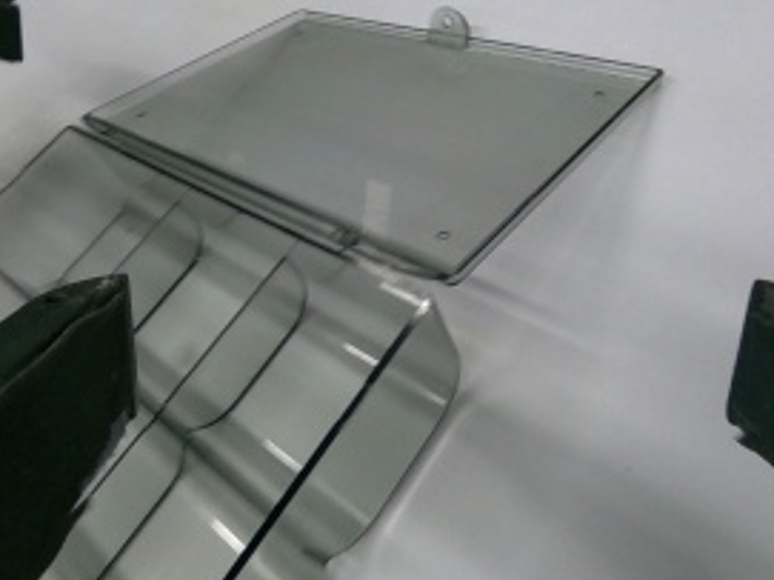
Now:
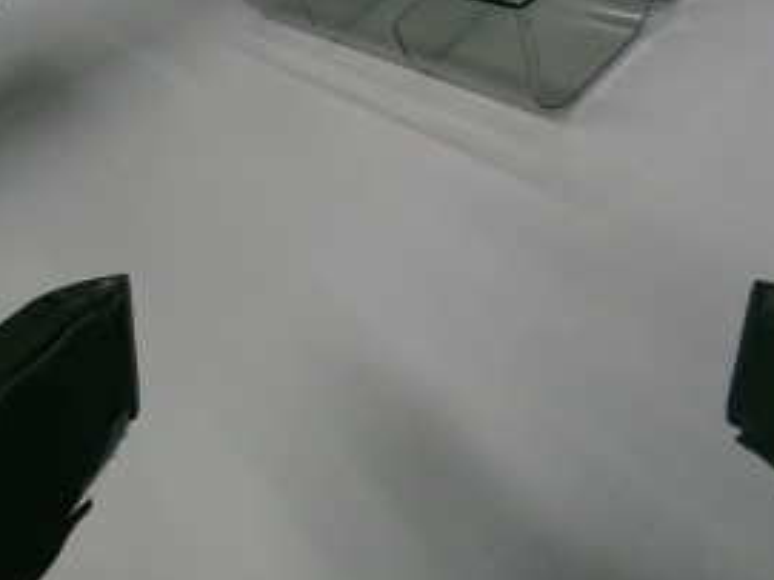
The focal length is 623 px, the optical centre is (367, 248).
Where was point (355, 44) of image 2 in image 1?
hidden
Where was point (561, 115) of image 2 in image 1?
out of view
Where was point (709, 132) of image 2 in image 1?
out of view
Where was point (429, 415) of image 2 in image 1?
out of view
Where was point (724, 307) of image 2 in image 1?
out of view
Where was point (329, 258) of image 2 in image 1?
out of view
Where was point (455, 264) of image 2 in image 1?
out of view
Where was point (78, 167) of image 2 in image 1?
out of view
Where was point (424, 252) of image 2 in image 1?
out of view
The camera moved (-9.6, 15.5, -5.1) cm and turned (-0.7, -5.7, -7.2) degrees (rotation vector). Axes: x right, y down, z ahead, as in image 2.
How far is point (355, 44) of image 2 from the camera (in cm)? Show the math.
Same point in image 1: hidden, so can't triangulate
Depth by eye ≈ 26.2 cm
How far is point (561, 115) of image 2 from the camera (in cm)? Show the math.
Same point in image 1: out of view, so can't triangulate
Depth by eye ≈ 20.0 cm
